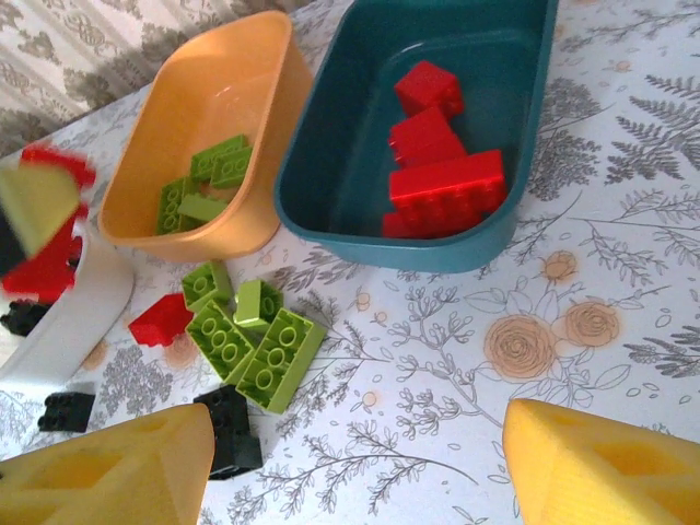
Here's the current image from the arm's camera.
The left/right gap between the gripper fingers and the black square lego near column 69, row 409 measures 23.3 cm left.
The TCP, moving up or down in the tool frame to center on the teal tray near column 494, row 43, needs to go 8.8 cm up.
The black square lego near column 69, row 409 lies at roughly 34.7 cm from the camera.
